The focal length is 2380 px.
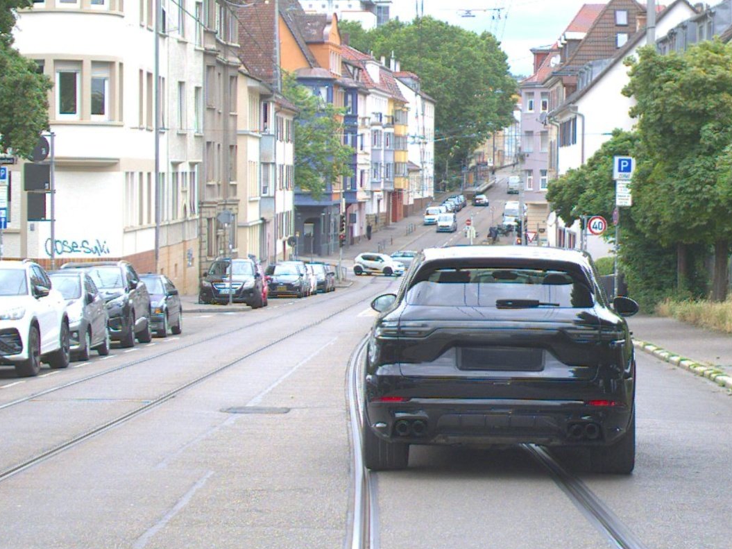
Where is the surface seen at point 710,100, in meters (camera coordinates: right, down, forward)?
(7.05, -3.52, 48.39)

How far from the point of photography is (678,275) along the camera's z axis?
221 feet

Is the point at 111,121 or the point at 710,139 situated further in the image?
the point at 111,121

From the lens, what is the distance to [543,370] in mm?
15886

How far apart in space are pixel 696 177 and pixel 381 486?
32.9 metres

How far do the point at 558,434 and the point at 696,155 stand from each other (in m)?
33.5

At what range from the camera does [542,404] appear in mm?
15930

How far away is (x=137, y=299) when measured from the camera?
44.5 meters

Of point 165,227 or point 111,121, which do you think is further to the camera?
point 165,227

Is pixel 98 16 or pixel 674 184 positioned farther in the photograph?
pixel 98 16

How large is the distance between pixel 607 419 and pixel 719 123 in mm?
33074

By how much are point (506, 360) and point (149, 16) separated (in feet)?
196

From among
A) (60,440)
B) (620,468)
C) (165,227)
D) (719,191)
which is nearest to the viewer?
(620,468)

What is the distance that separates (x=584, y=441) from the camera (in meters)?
16.2

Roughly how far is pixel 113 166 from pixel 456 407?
188 feet

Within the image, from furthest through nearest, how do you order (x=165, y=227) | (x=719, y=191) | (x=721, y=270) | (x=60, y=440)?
1. (x=165, y=227)
2. (x=721, y=270)
3. (x=719, y=191)
4. (x=60, y=440)

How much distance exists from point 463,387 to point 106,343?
23.3 metres

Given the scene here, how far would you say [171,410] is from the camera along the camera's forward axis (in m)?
24.8

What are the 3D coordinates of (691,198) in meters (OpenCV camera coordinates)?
(6.75, -1.56, 49.16)

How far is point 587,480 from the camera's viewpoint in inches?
660

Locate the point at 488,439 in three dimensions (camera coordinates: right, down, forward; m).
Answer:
(0.84, 1.12, 16.24)

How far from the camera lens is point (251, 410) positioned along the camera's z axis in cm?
2546

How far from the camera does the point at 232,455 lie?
19.2m
